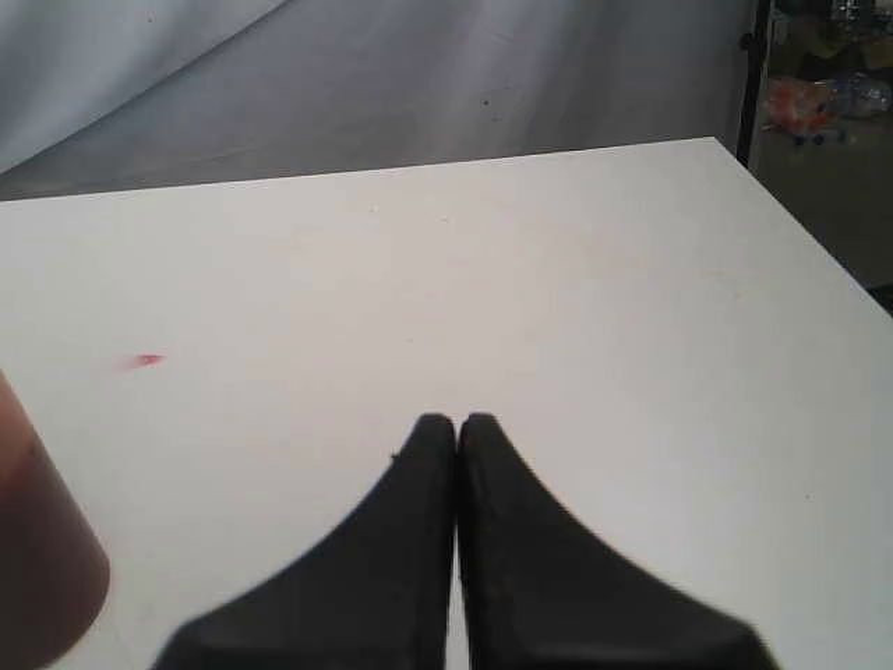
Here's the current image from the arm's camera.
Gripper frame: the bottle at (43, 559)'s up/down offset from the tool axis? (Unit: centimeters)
A correction of 12.0 cm down.
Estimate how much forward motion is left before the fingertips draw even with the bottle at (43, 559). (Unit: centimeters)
12.9 cm or so.
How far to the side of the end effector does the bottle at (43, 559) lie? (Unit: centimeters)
Something like 16.3 cm left.
